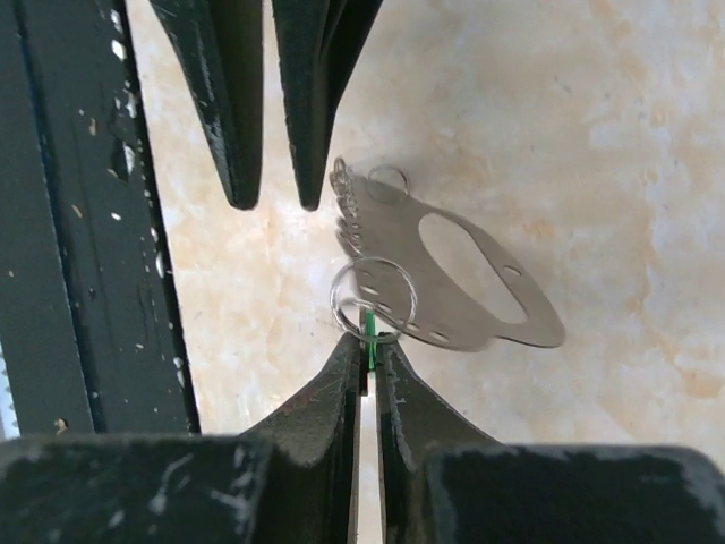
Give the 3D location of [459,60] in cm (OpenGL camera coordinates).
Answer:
(5.0, 10.9, -25.1)

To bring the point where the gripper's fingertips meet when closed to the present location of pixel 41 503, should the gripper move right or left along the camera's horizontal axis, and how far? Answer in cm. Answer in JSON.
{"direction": "left", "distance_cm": 2.3}

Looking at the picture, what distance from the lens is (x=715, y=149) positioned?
0.229 m

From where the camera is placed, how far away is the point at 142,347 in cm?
29.7

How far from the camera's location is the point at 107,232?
29.6 centimetres

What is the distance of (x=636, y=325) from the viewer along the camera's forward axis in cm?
24.2

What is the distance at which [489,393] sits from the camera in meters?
0.260

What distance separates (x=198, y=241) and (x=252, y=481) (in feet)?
0.892

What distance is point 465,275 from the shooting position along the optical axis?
0.258 m

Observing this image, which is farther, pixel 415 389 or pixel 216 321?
pixel 216 321

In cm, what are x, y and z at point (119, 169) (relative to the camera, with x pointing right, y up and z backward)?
(-14.2, 6.0, -29.2)

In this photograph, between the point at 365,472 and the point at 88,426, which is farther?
the point at 88,426

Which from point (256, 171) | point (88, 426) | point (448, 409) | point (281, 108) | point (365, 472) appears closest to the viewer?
point (448, 409)

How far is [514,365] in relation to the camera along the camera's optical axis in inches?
10.07

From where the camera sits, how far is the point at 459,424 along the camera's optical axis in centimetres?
8.0

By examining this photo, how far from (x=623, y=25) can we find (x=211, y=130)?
0.221m

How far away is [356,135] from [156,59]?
0.126m

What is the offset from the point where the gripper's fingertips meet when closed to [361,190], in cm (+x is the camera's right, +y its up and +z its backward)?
(-0.3, 6.5, -11.3)

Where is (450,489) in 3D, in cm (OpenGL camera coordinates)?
(0.6, -1.5, -3.2)

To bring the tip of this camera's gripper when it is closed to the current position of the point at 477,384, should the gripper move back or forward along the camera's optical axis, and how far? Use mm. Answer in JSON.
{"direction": "forward", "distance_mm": 112}

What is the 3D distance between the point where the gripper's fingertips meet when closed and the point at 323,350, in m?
0.133

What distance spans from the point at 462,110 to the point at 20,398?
316 mm

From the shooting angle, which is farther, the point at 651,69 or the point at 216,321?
the point at 216,321

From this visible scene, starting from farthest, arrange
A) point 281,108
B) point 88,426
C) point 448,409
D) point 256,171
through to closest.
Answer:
point 88,426 > point 281,108 > point 256,171 > point 448,409

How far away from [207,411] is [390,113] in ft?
0.660

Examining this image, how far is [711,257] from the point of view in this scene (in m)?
0.233

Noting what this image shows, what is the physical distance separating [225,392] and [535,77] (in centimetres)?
24.3
